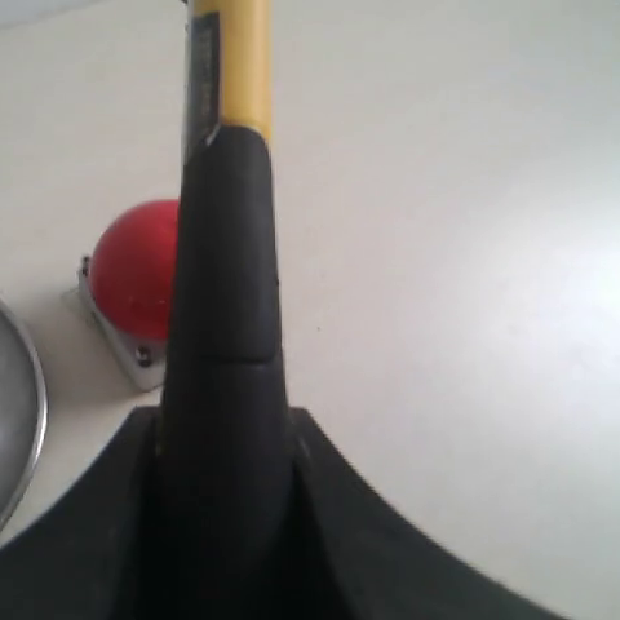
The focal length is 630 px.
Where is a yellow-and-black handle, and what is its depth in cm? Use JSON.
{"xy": [224, 432], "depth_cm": 8.4}
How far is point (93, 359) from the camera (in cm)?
37.0
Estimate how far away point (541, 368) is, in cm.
40.2
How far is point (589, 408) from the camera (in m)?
0.390
